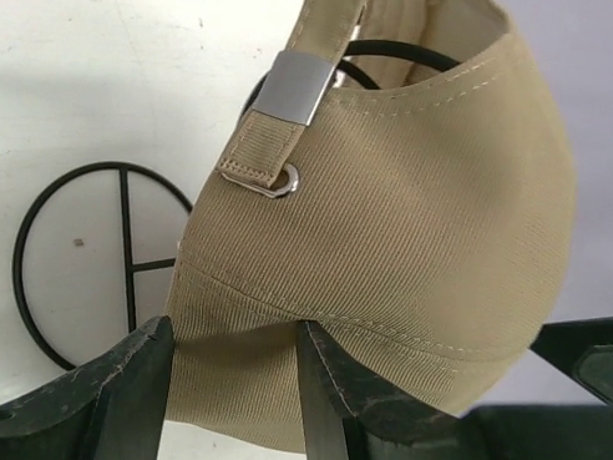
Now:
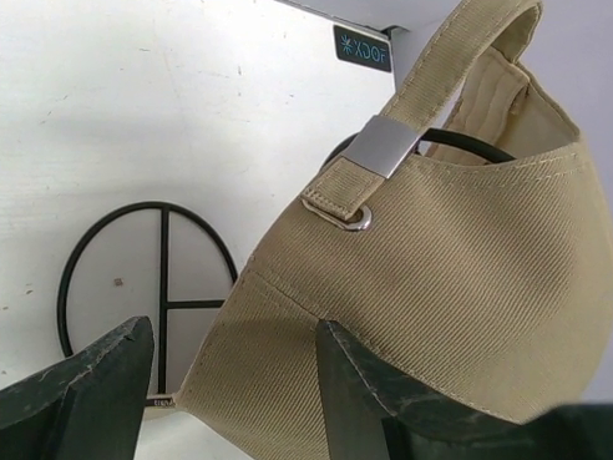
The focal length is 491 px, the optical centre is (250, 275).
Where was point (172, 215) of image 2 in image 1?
[131, 174]
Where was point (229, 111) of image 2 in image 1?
[192, 65]
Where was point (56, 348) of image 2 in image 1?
[14, 311]
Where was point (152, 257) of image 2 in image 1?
[114, 217]
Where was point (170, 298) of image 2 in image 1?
[135, 261]
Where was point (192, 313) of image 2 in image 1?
[161, 274]
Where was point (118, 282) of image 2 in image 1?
[79, 242]
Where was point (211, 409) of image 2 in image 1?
moved
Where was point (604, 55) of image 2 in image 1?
out of view
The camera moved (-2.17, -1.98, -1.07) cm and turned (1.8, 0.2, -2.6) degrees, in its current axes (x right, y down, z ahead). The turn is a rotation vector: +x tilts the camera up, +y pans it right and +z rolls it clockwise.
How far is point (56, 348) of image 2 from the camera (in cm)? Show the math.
Same point in image 1: (14, 311)
Lens distortion: small
With the camera's turn undone = (14, 311) rotated by (-1.8, -0.2, 2.6) degrees = (10, 316)
Disparity in x = 10 - 56 = -46 px
Pixels from centre = 10 - 250 = -240 px
Depth = (focal length × move right - pixels from centre × move ahead) / disparity = (491 × (-2.17) - (-240) × (-1.07)) / (-46) = (-1065.47 - 256.8) / (-46) = -1322.27 / (-46) = 28.7 cm
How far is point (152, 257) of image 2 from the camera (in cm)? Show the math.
Same point in image 1: (114, 217)
Lens distortion: small
With the camera's turn undone = (114, 217) rotated by (-1.8, -0.2, 2.6) degrees = (115, 226)
Disparity in x = 115 - 152 = -37 px
Pixels from centre = 115 - 250 = -135 px
Depth = (focal length × move right - pixels from centre × move ahead) / disparity = (491 × (-2.17) - (-135) × (-1.07)) / (-37) = (-1065.47 - 144.45) / (-37) = -1209.92 / (-37) = 32.7 cm
